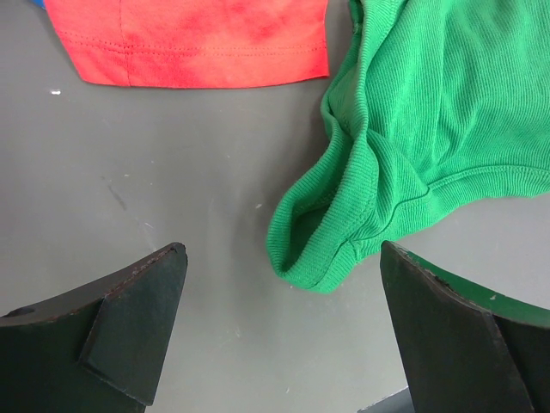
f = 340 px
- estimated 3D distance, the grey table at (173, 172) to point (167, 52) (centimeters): 6.1
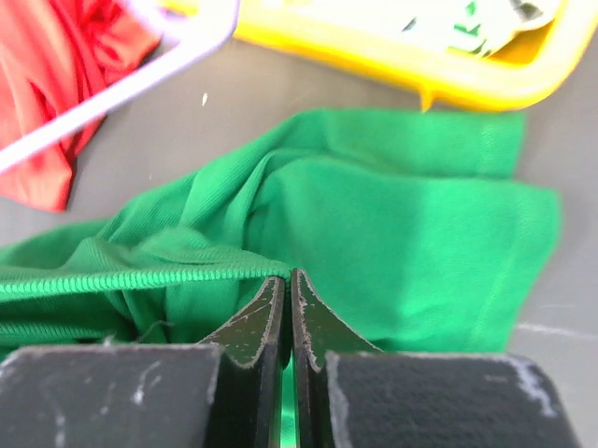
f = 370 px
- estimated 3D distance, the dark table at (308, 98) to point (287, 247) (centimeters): 9.9
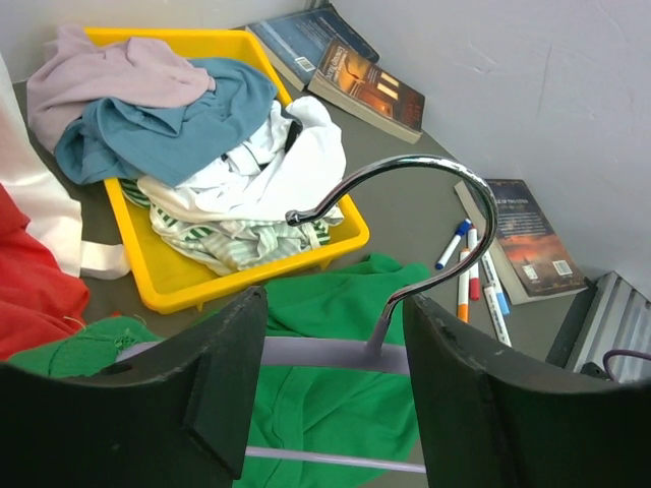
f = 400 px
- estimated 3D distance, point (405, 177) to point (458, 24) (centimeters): 26.7
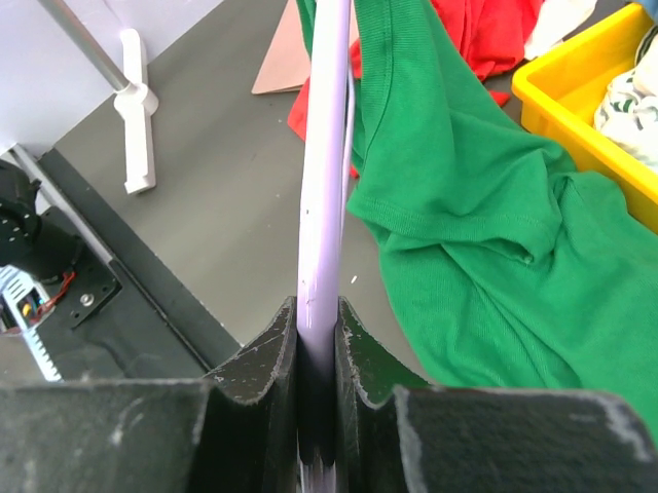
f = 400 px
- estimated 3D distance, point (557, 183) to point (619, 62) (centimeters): 19.0
